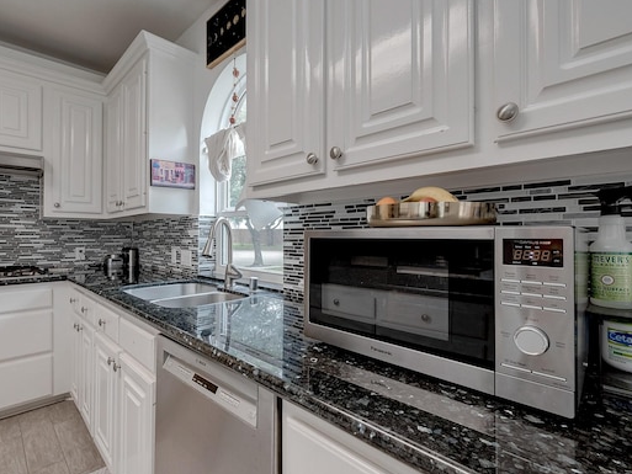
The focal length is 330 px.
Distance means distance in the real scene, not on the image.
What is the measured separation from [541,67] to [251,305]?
1.14m

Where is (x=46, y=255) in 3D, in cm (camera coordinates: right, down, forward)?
(-214, 15, 247)

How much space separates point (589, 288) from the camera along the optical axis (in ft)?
2.45

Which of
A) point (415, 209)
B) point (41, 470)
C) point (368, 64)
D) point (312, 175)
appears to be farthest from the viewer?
point (41, 470)

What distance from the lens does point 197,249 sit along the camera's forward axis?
2.09m

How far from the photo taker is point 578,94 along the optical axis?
59cm

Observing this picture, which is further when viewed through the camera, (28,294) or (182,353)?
(28,294)

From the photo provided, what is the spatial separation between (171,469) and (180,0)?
242cm

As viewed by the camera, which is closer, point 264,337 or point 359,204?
point 264,337

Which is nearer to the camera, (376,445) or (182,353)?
(376,445)

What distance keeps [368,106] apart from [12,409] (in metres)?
2.71

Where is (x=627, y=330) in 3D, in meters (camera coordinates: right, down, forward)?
(0.60, 0.18, 0.69)

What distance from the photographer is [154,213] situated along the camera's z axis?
199 centimetres

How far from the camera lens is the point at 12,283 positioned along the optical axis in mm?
1929

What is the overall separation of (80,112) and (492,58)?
9.14 ft

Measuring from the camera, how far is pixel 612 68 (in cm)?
56

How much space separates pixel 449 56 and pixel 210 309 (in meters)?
1.07

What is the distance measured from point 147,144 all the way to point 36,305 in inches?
50.8

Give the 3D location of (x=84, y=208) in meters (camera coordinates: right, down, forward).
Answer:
(-1.77, -0.22, 2.39)

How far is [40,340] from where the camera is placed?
204cm

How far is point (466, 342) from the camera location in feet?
2.11

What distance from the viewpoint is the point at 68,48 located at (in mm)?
2399

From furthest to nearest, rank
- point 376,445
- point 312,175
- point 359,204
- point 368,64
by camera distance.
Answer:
point 359,204 > point 312,175 > point 368,64 > point 376,445
